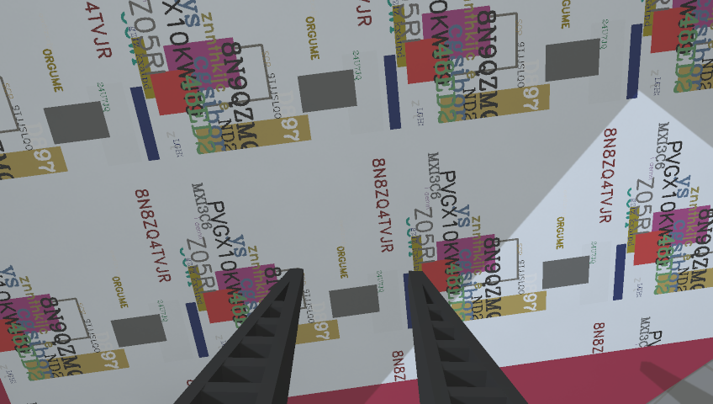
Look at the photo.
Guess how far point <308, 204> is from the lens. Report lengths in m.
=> 0.239 m.
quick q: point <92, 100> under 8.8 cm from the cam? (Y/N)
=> N.
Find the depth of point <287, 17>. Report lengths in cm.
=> 21.1 cm.
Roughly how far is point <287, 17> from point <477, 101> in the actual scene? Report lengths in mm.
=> 72 mm.
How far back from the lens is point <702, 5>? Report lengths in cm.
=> 22.1 cm.
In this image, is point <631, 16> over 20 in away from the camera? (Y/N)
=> N.
